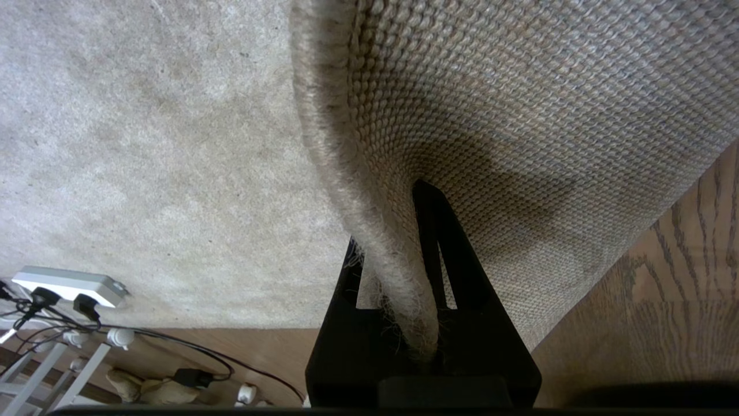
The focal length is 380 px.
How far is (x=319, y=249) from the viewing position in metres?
0.411

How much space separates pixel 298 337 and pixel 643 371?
0.501 m

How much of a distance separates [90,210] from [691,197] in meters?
0.613

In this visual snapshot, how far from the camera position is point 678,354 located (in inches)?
15.96

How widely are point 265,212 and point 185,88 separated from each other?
140 mm

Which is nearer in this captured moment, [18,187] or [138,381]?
[18,187]

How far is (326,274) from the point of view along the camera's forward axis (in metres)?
0.451

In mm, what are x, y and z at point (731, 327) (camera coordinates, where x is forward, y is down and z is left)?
(352, 109, -348)

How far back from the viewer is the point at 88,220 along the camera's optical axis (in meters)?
0.492

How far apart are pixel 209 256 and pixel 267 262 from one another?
0.281 ft

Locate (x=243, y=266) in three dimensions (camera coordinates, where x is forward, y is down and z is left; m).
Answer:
(0.486, 0.069, 0.159)

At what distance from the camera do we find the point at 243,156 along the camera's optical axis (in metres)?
0.327

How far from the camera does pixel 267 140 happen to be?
1.003 feet

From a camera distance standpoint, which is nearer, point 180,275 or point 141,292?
point 180,275

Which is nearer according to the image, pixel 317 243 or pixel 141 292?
pixel 317 243

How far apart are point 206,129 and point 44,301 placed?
606mm

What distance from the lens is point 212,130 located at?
0.311 meters

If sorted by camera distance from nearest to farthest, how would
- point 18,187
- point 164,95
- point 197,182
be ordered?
point 164,95 → point 197,182 → point 18,187

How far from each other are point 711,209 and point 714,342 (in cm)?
20.7

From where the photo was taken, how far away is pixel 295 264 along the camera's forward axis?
449mm

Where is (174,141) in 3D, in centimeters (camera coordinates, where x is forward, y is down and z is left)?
(33.4, -6.4, 17.1)

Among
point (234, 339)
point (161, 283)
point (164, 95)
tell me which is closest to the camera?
point (164, 95)

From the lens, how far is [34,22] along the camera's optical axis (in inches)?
10.69
